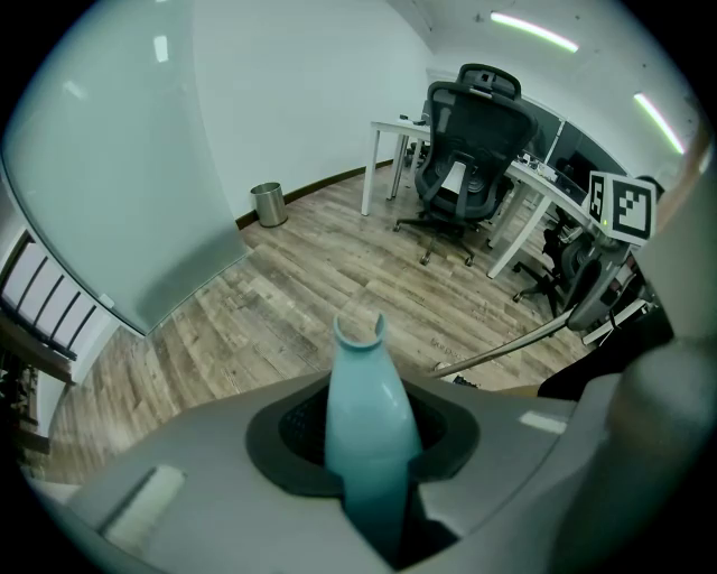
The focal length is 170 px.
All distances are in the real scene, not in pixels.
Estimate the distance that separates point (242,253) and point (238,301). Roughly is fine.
Around 37 centimetres.
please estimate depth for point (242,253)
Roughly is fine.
Close to 99 centimetres.
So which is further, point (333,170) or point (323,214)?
Point (333,170) is more distant.
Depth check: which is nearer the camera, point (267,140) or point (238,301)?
Point (238,301) is closer.
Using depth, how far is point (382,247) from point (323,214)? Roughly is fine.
Close to 62 centimetres.
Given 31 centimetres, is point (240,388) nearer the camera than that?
No
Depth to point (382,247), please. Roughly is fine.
115 centimetres from the camera.
